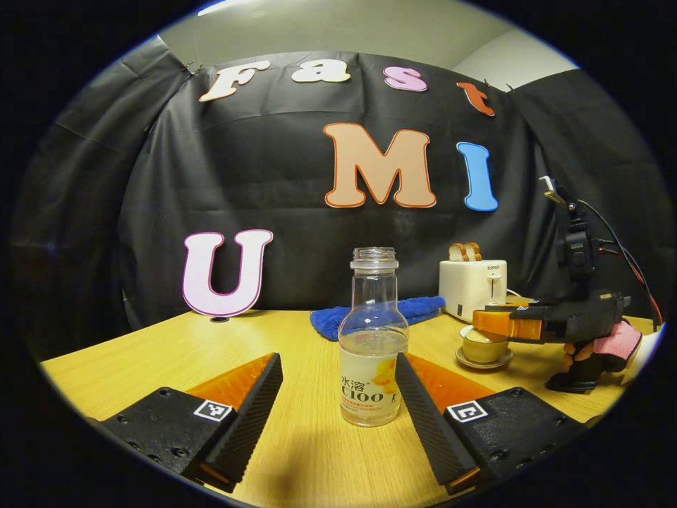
Operator: The point at <263, 382> vs the point at <198, 378>, which is nearer the lens? Answer in a sentence.
Robot: The point at <263, 382> and the point at <198, 378> differ in depth, and the closer of them is the point at <263, 382>.
Operator: Can you tell if the point at <349, 363> is more than 100mm away from the camera?
Robot: yep
Operator: Going by depth from the camera, is the point at <418, 348> the nearer one relative to the saucer at pixel <494, 364>?
Robot: nope
Operator: Find the depth of the point at <297, 370>. Tell me briefly.
Robot: The depth of the point at <297, 370> is 281mm.
Operator: What's the extra depth of the point at <281, 148> beyond the point at <295, 333>? Use a full sentence.
Robot: The distance from the camera to the point at <281, 148> minus the distance to the point at <295, 333> comes out to 174mm.
Operator: what is distance between the saucer at pixel <494, 364> and the point at <418, 348>
Answer in a sentence.
Robot: The distance from the saucer at pixel <494, 364> to the point at <418, 348> is 153mm.
Operator: Estimate how far the point at <198, 378> lies from the point at <281, 148> in the physical scene. Answer in a sentence.
Robot: The distance from the point at <281, 148> to the point at <198, 378> is 706mm.
